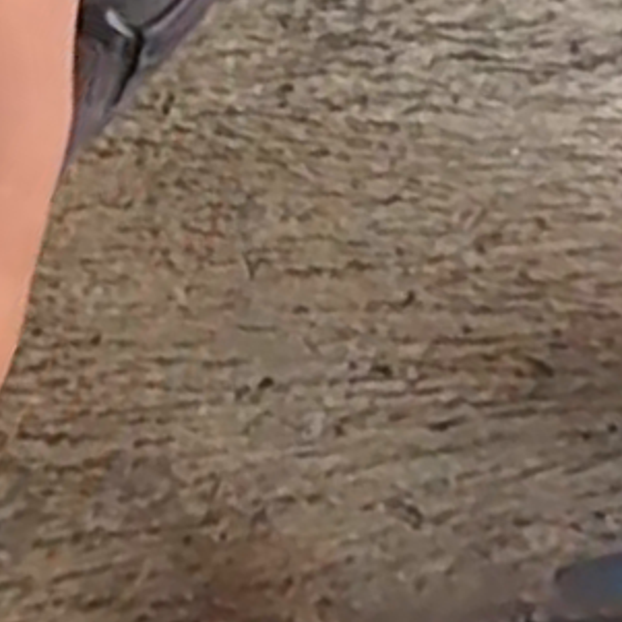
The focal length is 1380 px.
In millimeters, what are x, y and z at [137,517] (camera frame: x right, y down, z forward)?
(-76, 89, 605)

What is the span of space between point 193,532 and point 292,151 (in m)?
0.182

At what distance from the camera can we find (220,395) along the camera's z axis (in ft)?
2.033

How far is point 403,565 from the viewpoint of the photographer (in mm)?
615

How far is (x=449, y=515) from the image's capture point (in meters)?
0.624

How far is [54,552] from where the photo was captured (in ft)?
1.959

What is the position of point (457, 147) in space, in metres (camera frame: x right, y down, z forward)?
(0.070, -0.078, 0.663)

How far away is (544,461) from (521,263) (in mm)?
91

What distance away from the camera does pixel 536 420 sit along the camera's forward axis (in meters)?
0.638

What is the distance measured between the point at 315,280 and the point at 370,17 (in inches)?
5.35

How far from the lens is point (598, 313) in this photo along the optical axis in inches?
25.69

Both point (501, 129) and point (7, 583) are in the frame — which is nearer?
point (7, 583)

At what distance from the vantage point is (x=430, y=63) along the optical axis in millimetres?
670

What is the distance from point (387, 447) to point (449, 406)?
1.35 inches

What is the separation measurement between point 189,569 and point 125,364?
0.304 ft

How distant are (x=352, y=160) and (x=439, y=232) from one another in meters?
0.053

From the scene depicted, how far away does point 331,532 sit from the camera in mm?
615

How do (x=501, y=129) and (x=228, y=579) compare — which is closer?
(x=228, y=579)

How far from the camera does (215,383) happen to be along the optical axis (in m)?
0.621

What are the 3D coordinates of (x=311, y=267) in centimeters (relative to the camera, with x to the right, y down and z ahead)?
(0.0, -2.0, 64.0)
